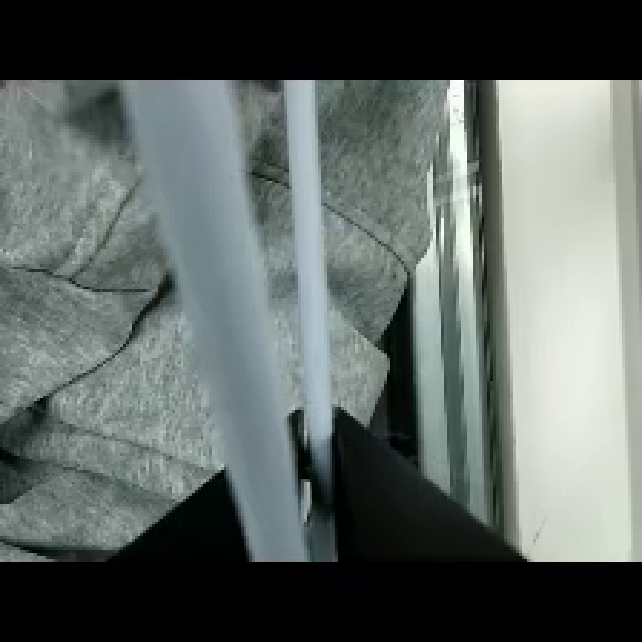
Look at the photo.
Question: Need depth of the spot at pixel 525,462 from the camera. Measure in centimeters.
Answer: Roughly 30.3 centimeters

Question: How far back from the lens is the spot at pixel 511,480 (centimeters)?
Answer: Roughly 30.2 centimeters

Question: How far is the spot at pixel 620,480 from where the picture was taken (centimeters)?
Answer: Roughly 31.7 centimeters

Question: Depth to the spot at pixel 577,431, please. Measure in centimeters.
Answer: Roughly 31.0 centimeters

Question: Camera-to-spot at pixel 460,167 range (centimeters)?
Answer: Roughly 28.6 centimeters

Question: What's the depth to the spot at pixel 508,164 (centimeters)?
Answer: Roughly 29.2 centimeters

